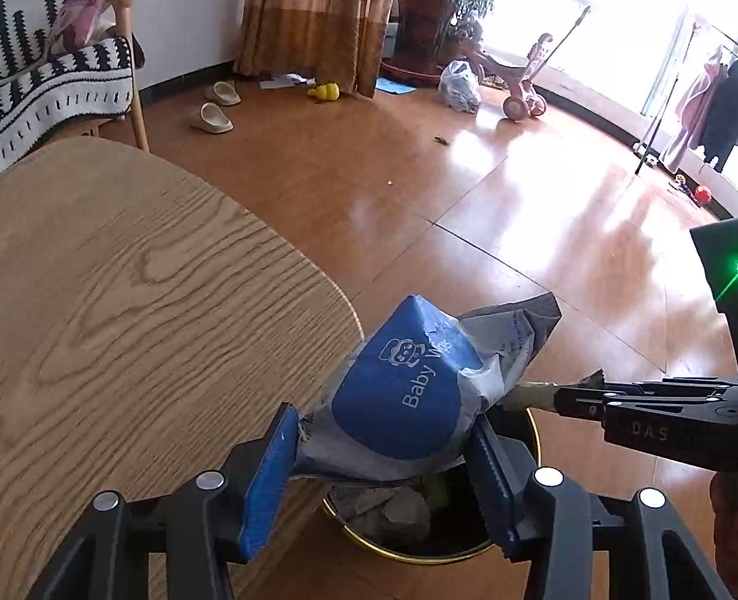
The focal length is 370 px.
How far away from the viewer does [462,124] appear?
1620 millimetres

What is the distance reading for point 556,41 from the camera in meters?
1.53

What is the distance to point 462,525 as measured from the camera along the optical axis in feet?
1.39

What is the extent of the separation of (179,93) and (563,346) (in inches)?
82.85

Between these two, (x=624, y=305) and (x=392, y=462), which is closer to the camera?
(x=392, y=462)

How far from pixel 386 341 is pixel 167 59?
208.5 centimetres

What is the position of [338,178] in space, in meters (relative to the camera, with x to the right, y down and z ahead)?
(-0.096, -0.379, 1.104)

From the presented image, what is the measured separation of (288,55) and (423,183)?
1266mm

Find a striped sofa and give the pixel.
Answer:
(2, 102)

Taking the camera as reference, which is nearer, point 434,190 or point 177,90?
point 434,190

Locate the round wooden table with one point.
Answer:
[74,317]

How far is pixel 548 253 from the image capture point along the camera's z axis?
1015 mm

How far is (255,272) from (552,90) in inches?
128.26

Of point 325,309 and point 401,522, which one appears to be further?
point 401,522

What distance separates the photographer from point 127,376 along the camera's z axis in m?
0.15

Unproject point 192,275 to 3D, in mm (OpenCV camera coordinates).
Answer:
(-102, -15, 195)

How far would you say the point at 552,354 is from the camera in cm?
76.3

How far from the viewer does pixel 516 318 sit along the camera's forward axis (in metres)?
0.14

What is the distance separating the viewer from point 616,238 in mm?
1180
